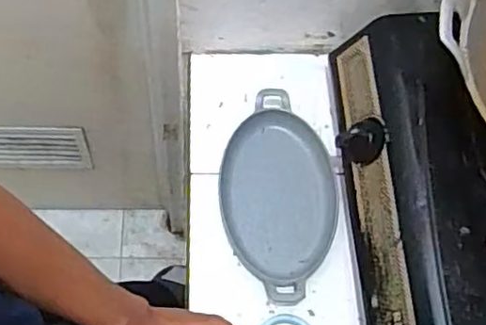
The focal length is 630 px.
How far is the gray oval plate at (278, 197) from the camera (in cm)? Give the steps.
Endpoints: (278, 89), (278, 304)
True size ≈ 25.1 cm
Apparent size = 304 − 89 = 215 px
Depth = focal length × true size / apparent size = 630 × 25.1 / 215 = 73.5 cm
